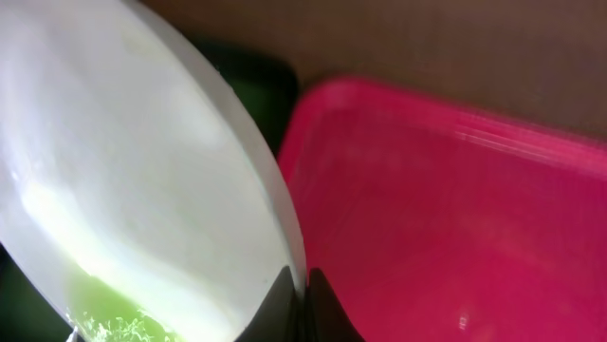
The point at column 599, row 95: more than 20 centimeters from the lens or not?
yes
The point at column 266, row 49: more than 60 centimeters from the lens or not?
no
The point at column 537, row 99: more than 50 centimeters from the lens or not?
no
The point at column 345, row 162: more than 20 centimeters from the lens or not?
yes
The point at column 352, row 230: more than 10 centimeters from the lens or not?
yes
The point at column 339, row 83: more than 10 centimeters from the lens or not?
yes
